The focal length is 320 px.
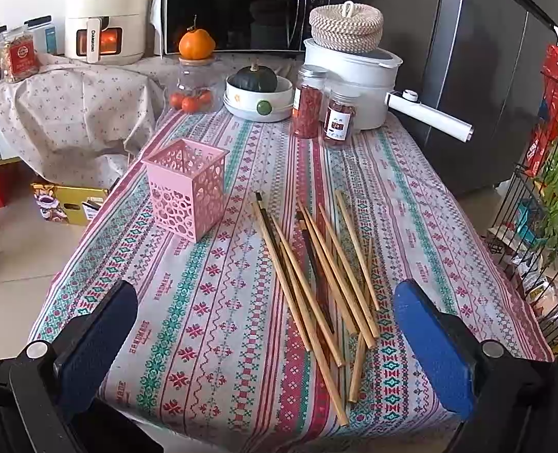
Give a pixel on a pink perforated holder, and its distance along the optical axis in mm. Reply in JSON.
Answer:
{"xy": [188, 188], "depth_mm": 338}

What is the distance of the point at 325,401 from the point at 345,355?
0.055 m

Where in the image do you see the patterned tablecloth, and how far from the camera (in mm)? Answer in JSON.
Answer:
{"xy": [216, 323], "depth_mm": 309}

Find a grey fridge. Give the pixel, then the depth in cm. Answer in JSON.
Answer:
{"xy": [494, 14], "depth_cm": 57.8}

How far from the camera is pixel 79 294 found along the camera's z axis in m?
0.293

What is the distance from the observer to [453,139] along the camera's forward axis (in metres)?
0.830

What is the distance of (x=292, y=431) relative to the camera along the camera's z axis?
0.241 meters

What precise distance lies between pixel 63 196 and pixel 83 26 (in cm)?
46.8

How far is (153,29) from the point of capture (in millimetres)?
729

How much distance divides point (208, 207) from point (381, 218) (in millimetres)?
258

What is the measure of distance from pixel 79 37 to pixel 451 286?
962 millimetres

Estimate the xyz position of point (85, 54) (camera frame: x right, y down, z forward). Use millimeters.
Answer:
(-510, -441, 628)

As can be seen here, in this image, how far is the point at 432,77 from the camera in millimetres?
694

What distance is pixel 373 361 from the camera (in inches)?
11.31

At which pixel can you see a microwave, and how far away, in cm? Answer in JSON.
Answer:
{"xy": [244, 8], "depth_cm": 66.8}

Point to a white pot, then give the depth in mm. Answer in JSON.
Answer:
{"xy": [362, 86], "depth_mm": 614}

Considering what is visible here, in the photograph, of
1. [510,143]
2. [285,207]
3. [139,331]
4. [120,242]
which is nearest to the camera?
[139,331]

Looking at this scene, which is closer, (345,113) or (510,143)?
(345,113)

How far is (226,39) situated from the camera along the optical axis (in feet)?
2.338

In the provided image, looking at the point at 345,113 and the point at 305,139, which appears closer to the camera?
the point at 345,113

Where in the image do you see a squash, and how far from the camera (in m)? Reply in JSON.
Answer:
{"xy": [255, 78], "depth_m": 0.645}

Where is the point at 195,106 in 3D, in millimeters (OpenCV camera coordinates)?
(-195, -277, 683)

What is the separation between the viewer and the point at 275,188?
1.656 ft
